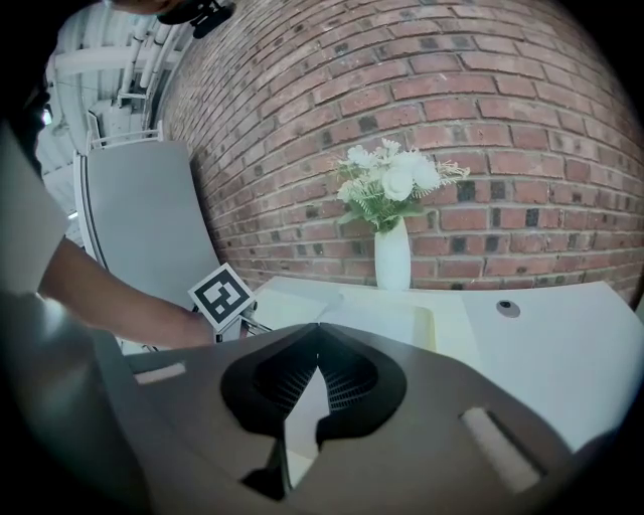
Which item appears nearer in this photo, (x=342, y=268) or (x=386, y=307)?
(x=386, y=307)

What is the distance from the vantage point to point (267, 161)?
0.427m

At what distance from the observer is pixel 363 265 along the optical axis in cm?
41.6

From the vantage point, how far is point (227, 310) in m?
0.163

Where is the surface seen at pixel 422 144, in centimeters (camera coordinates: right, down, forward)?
(20.7, -22.3, 23.9)

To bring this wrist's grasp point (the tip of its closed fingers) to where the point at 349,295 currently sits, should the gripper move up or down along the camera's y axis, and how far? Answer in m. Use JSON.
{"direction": "down", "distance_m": 0.044}

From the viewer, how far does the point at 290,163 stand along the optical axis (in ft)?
1.297

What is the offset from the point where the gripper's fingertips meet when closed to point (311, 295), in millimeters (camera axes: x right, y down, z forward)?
(-24, 76, 341)

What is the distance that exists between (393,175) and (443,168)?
161 mm

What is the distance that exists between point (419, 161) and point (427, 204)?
0.123 meters

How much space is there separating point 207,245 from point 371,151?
0.818m

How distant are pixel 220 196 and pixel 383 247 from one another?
729 mm

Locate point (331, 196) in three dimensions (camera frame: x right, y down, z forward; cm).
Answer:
(2.6, -14.7, 38.3)

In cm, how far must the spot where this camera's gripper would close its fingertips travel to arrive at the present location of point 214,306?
13.5

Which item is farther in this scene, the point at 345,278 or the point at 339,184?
the point at 345,278

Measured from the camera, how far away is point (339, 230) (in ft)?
1.343

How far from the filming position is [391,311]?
0.926 ft

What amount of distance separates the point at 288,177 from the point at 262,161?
0.124 metres

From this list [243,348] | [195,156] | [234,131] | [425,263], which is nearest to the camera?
[243,348]

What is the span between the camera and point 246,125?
40.4 centimetres

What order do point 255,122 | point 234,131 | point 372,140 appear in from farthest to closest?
point 234,131 → point 255,122 → point 372,140

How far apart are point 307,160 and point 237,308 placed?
14.96 inches

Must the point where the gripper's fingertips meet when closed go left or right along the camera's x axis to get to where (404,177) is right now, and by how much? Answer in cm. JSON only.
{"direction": "right", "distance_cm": 10.4}

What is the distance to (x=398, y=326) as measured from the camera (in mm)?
263

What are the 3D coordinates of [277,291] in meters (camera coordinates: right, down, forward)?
(-0.152, 0.132, 0.502)

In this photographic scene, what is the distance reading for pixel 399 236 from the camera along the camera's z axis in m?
0.263

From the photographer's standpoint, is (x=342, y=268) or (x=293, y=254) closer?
(x=342, y=268)
